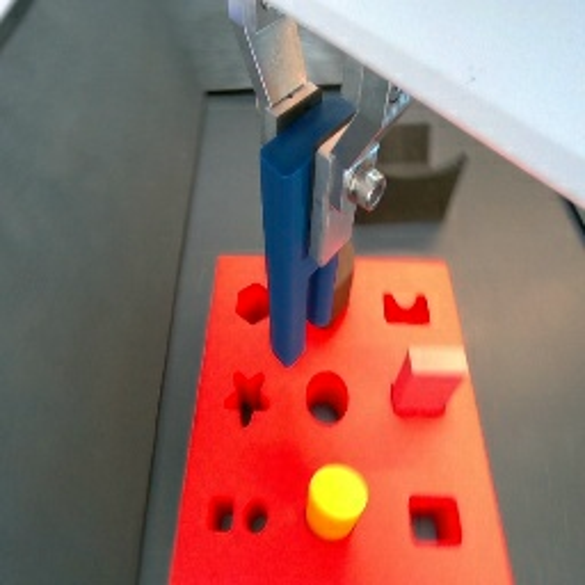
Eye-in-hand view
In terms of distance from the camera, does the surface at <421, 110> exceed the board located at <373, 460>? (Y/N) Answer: Y
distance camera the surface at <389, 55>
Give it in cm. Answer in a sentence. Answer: Along the camera's viewing axis, the surface at <389, 55> is 7.7 cm out.
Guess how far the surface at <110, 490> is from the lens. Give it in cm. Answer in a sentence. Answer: The estimated depth of the surface at <110, 490> from the camera is 28.5 cm.
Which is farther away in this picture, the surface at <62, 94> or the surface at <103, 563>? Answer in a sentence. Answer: Of the surface at <62, 94> and the surface at <103, 563>, the more distant from the viewpoint is the surface at <62, 94>.
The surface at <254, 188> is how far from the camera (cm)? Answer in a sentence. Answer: As far as I can tell, the surface at <254, 188> is 48.2 cm from the camera.
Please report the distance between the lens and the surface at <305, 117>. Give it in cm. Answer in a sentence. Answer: As far as I can tell, the surface at <305, 117> is 13.1 cm from the camera.
